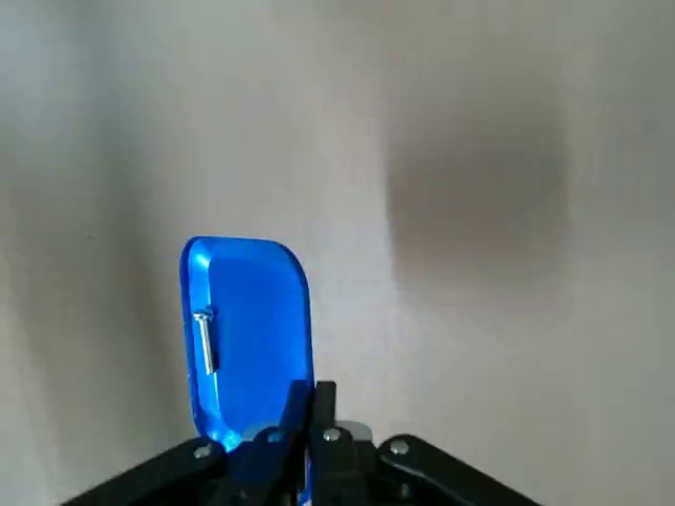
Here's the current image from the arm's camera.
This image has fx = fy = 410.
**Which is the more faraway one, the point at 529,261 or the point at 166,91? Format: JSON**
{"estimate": "point at 166,91"}

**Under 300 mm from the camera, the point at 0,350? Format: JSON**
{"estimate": false}

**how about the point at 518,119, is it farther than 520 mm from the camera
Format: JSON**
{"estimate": false}

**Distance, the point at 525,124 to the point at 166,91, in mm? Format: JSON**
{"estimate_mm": 286}

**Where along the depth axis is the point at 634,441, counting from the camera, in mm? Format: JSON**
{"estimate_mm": 234}

